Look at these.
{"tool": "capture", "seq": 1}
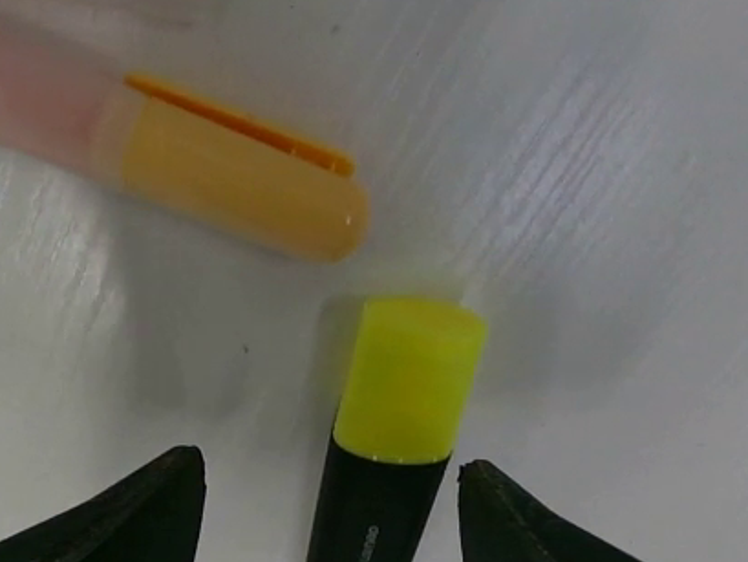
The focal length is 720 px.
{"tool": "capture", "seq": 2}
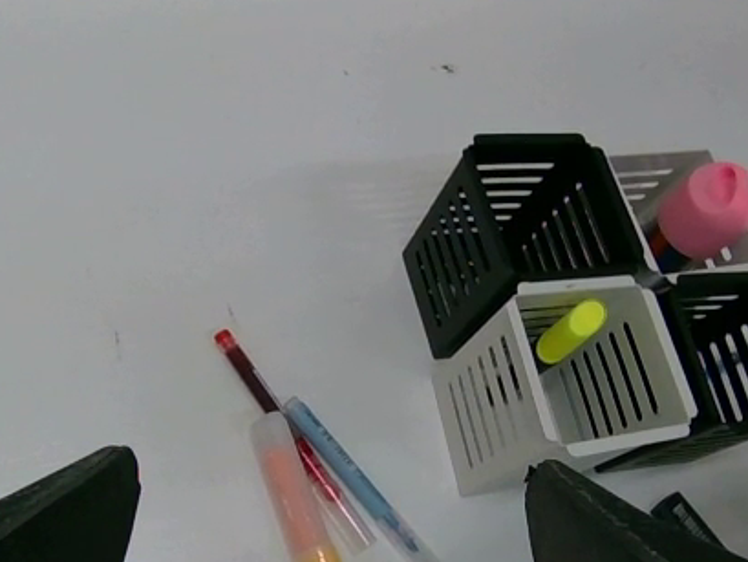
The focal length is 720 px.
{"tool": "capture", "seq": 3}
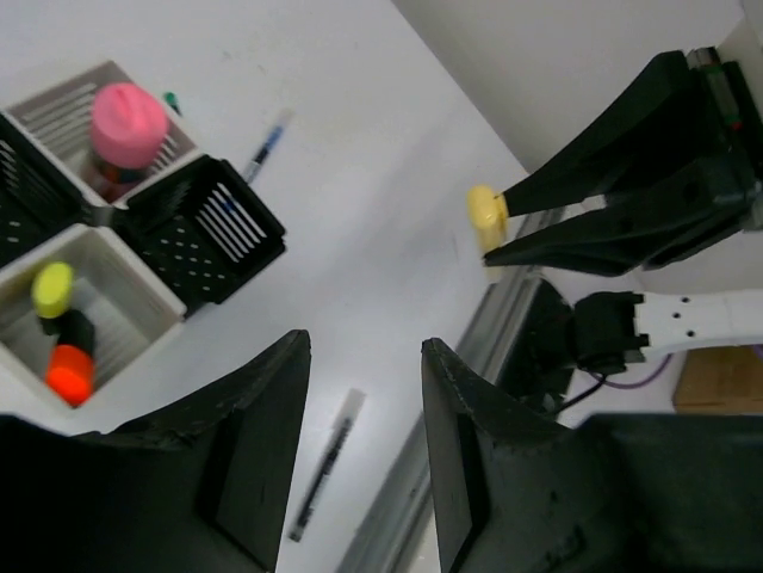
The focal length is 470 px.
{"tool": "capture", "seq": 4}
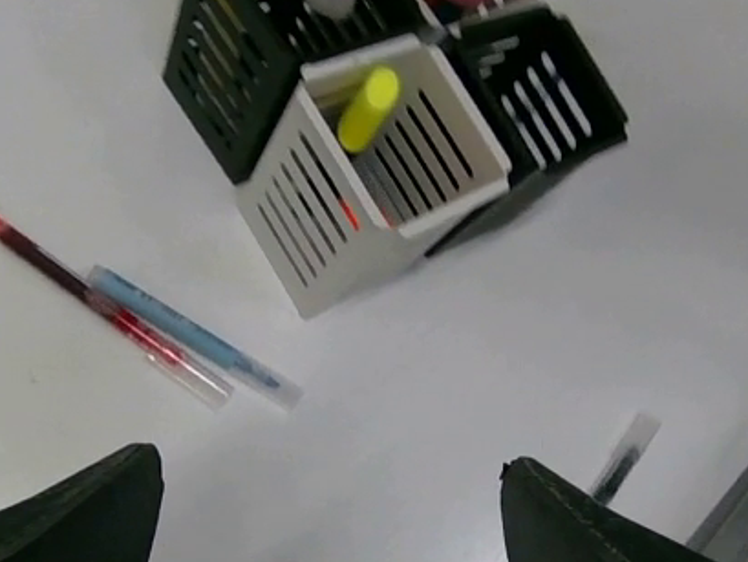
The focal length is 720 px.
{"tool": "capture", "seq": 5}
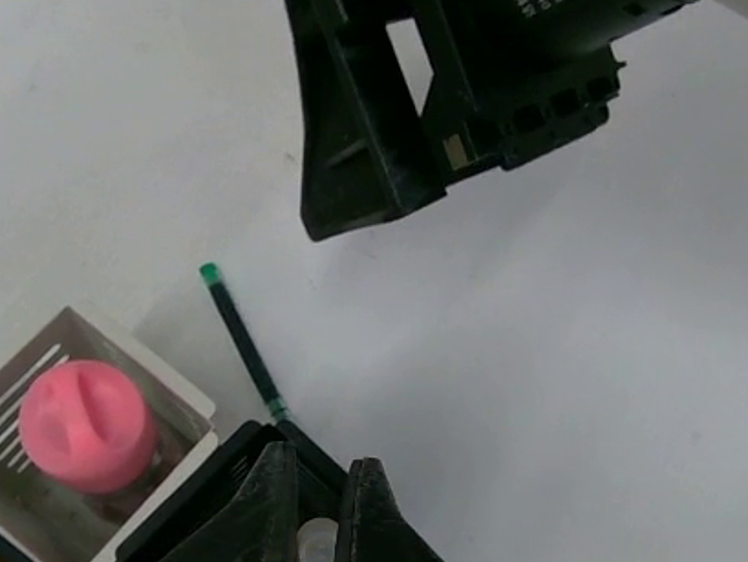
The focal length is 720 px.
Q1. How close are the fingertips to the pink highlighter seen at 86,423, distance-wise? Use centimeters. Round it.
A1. 12 centimetres

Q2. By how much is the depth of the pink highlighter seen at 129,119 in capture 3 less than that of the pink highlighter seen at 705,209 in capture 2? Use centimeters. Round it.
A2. 9 centimetres

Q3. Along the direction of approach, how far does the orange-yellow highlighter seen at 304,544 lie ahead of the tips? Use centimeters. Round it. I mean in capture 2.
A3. 9 centimetres

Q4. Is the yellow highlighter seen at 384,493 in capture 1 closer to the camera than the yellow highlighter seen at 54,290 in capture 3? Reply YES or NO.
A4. YES

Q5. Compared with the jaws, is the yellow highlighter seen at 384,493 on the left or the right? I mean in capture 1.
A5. Right

